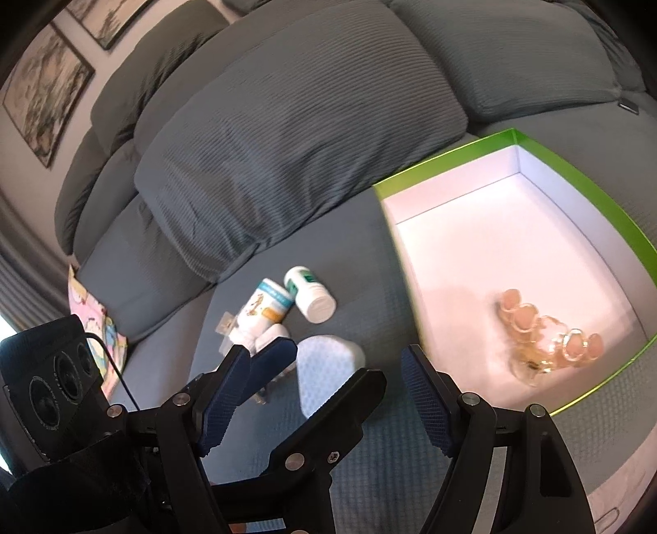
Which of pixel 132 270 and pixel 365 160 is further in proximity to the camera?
pixel 132 270

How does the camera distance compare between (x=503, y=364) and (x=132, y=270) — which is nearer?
(x=503, y=364)

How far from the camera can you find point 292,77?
0.305 metres

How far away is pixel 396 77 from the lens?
0.299m

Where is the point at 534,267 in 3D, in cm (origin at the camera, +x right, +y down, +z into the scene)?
(19.3, -1.3, 17.6)

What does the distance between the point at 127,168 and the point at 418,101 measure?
0.757m

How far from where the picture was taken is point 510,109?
303 mm

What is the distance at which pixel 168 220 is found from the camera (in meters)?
0.469

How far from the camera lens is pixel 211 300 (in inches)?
22.00

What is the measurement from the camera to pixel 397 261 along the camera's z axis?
0.929ft

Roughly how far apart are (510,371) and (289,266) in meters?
0.351

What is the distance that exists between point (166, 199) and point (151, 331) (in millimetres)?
437

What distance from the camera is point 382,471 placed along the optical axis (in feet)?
0.510

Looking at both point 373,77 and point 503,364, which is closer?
point 503,364

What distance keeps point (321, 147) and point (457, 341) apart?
0.340 meters

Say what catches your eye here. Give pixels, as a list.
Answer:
- colourful booklet [95, 325]

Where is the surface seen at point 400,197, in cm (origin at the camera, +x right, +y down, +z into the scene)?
(8.9, -10.0, 28.2)

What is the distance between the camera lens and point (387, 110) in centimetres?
33.0
